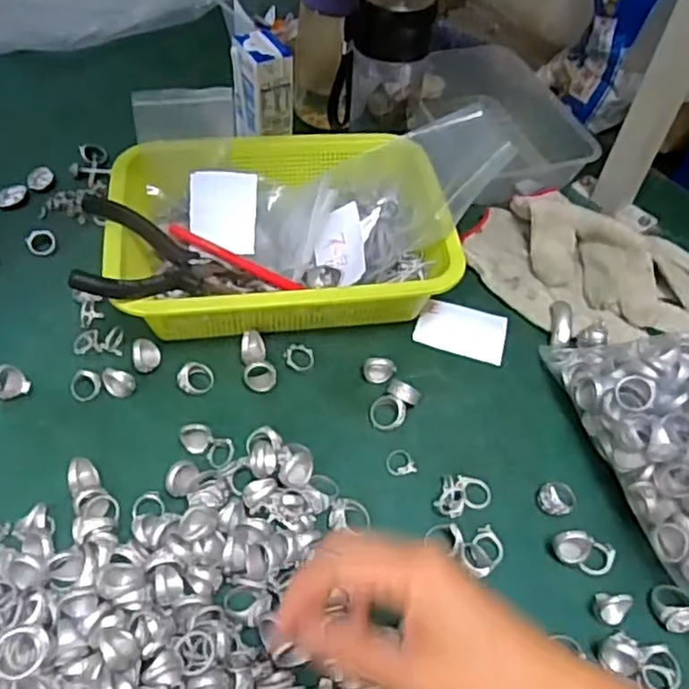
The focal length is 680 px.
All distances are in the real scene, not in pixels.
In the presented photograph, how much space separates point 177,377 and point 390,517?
7.49 inches

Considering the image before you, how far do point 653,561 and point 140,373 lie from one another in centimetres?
38.2

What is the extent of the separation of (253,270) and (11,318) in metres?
0.200

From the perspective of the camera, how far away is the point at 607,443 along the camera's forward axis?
1.544 feet

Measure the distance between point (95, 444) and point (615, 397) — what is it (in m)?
0.364

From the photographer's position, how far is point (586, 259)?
61.1cm

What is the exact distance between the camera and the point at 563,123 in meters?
0.719

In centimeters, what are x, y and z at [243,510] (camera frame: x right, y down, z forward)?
(-6.6, 10.9, 44.4)

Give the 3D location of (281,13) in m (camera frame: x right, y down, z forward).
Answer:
(-0.076, -0.398, 0.812)

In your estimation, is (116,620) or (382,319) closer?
(116,620)

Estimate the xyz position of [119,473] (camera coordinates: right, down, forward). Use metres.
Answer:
(-0.155, 0.089, 0.466)

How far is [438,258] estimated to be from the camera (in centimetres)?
54.0

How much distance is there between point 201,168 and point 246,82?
0.112 m

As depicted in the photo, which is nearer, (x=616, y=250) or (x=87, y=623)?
(x=87, y=623)

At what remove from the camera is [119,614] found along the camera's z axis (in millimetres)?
402

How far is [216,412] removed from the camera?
503 millimetres

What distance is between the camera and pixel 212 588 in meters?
0.411

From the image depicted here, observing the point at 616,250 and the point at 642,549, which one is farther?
the point at 616,250

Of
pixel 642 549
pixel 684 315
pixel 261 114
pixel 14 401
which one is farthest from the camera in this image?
pixel 261 114

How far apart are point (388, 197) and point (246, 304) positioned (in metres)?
0.169

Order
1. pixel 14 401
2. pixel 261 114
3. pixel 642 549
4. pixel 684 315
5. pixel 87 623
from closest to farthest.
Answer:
pixel 87 623, pixel 642 549, pixel 14 401, pixel 684 315, pixel 261 114

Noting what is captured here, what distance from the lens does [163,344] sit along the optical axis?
52.9 cm

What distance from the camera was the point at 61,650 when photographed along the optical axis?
0.378m
